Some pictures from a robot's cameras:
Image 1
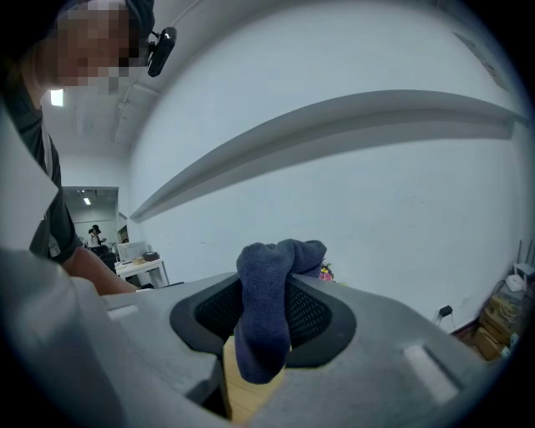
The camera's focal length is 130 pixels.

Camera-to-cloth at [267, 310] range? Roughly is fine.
9 cm

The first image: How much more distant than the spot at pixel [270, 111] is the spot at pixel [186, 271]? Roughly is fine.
61 cm

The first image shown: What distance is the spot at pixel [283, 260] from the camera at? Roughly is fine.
9 cm

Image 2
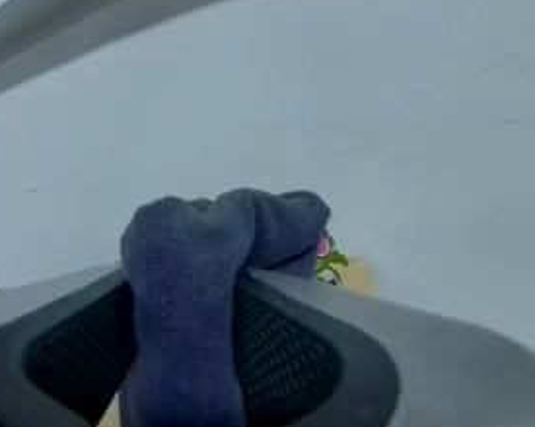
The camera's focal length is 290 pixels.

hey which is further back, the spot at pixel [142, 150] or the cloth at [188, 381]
the spot at pixel [142, 150]

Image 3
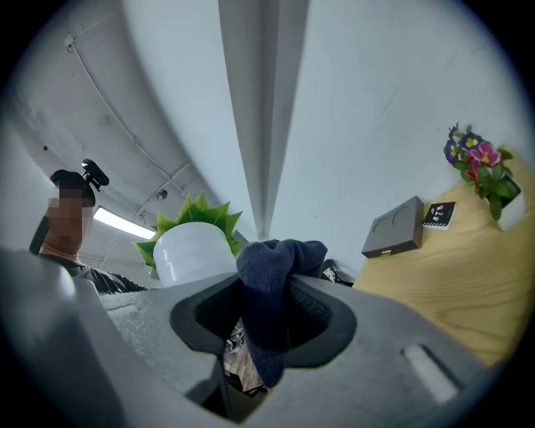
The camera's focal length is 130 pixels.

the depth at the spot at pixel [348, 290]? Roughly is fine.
6 cm

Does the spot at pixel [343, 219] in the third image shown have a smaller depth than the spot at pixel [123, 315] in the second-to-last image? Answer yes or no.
no

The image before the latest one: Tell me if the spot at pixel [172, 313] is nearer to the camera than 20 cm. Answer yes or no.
yes

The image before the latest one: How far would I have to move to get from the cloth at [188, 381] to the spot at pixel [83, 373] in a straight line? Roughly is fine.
4 cm

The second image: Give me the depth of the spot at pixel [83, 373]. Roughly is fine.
8 cm

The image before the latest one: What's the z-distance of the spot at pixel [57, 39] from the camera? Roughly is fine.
54 cm

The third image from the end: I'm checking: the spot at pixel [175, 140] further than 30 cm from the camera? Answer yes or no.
yes

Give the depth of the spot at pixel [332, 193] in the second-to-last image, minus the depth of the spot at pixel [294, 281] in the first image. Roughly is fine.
52 cm

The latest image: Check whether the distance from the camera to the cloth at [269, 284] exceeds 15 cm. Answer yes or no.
no

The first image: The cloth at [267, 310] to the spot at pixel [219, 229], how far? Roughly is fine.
76 cm

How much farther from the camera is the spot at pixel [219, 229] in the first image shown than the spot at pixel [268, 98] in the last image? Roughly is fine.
37 cm

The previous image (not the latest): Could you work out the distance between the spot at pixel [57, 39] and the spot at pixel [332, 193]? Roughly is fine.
78 cm

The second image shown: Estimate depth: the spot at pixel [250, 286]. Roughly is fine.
10 cm

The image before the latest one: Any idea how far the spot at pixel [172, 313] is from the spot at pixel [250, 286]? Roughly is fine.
3 cm

